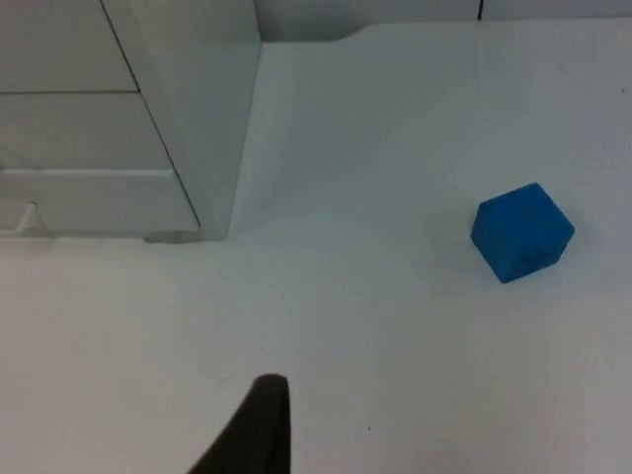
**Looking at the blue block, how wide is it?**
Roughly 6.9cm

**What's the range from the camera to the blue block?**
Roughly 44.2cm

